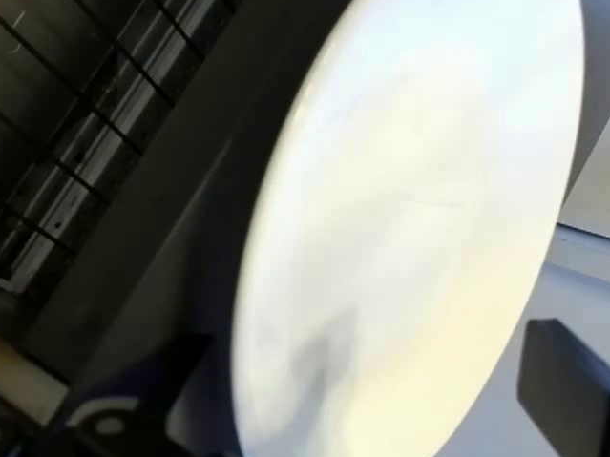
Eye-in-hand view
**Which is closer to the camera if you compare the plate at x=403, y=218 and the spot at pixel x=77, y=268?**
the spot at pixel x=77, y=268

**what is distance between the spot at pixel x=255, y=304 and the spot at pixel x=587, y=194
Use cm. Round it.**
108 centimeters

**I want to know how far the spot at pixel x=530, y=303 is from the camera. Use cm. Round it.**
118 centimeters

